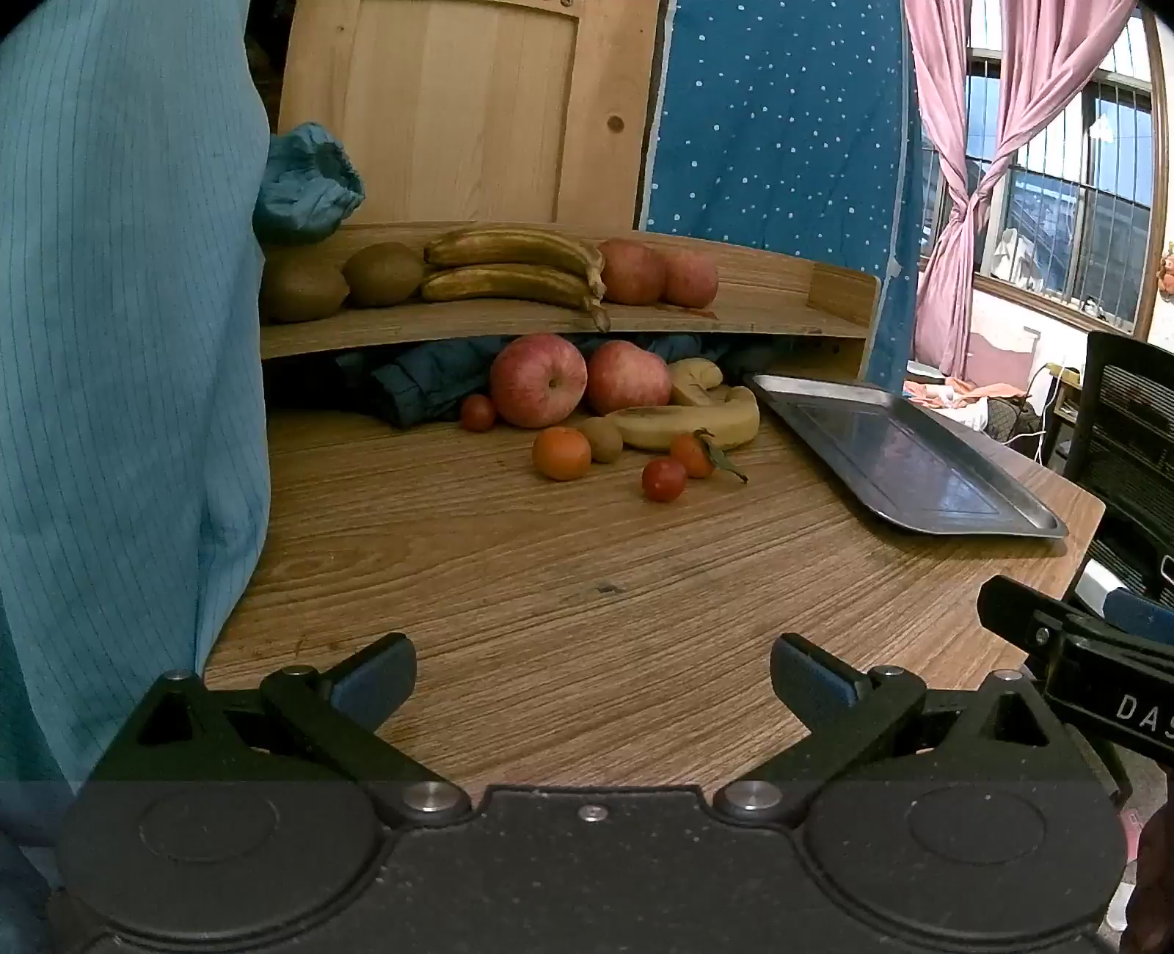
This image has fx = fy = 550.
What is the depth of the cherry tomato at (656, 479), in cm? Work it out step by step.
Physical span ≈ 2.4 cm
Opposite edges: (641, 479), (686, 479)
Span in pixels = 686 − 641 = 45 px
Depth = focal length × physical span / span in pixels = 550 × 2.4 / 45 = 29.3 cm
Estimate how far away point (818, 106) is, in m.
0.52
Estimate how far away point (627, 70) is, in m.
0.42
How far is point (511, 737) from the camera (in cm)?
15.4
